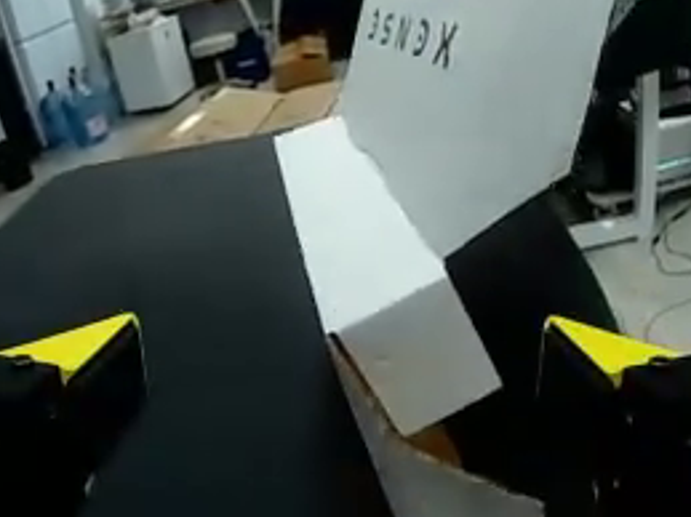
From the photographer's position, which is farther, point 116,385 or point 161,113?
point 161,113

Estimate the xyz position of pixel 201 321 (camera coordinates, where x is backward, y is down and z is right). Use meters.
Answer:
(-0.439, 0.053, -0.113)

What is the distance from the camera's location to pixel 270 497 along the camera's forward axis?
0.959 feet

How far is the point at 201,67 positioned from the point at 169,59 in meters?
0.389

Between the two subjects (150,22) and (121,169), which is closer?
(121,169)

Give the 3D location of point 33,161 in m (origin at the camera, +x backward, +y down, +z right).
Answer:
(-3.575, -0.597, -2.243)

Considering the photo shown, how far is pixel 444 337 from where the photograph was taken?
0.158m

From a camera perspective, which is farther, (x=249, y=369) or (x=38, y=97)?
(x=38, y=97)

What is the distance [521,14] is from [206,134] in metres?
1.479

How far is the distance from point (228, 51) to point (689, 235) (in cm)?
342.5

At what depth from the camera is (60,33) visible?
386.4cm

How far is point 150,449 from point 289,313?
151 millimetres

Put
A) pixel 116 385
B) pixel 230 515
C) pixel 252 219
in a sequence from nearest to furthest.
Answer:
pixel 116 385 < pixel 230 515 < pixel 252 219

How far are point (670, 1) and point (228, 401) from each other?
129.8 centimetres

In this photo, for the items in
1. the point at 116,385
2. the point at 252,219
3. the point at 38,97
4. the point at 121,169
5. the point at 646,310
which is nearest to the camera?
the point at 116,385

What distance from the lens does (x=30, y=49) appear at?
350.6 centimetres

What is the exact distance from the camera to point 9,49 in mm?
3395

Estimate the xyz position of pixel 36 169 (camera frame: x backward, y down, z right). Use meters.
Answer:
(-3.436, -0.518, -2.126)

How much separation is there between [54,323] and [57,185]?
1.302 ft

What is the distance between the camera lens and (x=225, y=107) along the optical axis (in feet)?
5.611

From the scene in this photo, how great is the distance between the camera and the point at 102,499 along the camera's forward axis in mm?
301

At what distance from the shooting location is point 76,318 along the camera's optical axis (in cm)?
47.0

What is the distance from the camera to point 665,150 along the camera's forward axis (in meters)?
1.519
